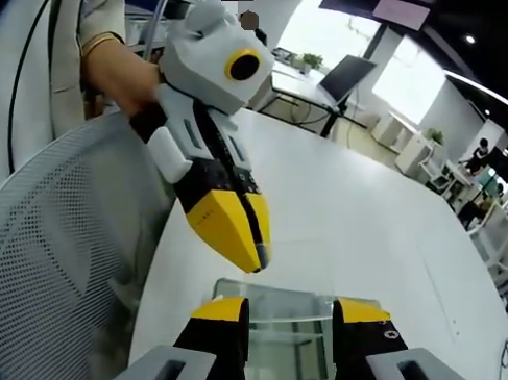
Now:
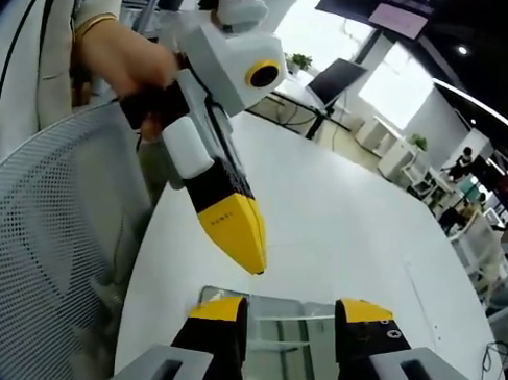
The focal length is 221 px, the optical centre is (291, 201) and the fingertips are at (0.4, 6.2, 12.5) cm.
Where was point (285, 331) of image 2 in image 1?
[299, 323]
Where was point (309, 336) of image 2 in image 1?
[322, 328]
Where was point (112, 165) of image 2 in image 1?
[128, 167]
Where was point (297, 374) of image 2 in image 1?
[310, 366]
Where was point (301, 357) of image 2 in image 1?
[315, 349]
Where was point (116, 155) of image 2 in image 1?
[132, 158]
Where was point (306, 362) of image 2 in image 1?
[319, 354]
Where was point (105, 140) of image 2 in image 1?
[120, 144]
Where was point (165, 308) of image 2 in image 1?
[183, 303]
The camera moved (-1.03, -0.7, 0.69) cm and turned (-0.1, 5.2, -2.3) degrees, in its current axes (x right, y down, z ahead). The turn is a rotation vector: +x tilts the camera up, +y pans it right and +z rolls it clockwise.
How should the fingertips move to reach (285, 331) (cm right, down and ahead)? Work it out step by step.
In image 1: (299, 323)
Lens distortion: too large to triangulate
Depth by eye ~ 23.9 cm
Right of the camera ~ -0.8 cm
Down from the camera ~ 16.1 cm
From the fingertips = (right, down, depth) - fingertips = (-0.8, 16.1, 23.9) - (0.4, 6.2, 12.5) = (-1.2, 9.9, 11.4) cm
Between the fingers? no
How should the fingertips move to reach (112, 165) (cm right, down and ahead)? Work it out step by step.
In image 1: (128, 167)
Lens distortion: too large to triangulate
Depth by eye ~ 18.2 cm
Right of the camera ~ -19.8 cm
Down from the camera ~ -4.0 cm
From the fingertips = (right, down, depth) - fingertips = (-19.8, -4.0, 18.2) - (0.4, 6.2, 12.5) = (-20.2, -10.2, 5.7) cm
Between the fingers? no
